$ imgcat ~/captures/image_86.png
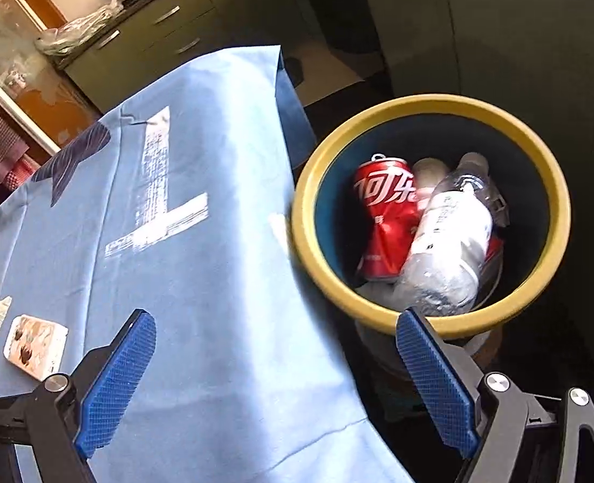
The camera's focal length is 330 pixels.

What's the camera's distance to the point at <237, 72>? Around 38cm.
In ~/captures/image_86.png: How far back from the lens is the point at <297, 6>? Around 149cm.
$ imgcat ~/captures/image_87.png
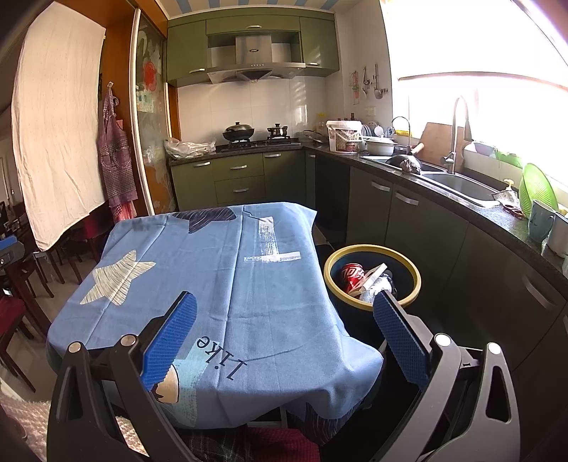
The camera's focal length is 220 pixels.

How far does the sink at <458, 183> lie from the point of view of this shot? Around 81cm.
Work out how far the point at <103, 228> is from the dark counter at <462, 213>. Around 223cm.
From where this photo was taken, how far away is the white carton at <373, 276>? Around 45cm.
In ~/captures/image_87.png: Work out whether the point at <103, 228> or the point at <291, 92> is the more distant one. The point at <291, 92>.
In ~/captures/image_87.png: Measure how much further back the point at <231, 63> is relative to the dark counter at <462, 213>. Around 135cm.
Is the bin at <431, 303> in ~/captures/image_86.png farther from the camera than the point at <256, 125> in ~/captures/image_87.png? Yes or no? No.
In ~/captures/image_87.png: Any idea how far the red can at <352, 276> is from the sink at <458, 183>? Around 85cm.
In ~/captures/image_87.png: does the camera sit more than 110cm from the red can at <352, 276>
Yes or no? No.
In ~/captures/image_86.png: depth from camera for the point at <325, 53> Around 167cm.
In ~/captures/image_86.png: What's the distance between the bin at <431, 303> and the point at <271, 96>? Around 33cm.
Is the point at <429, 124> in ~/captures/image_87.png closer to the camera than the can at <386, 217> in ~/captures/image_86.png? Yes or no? No.
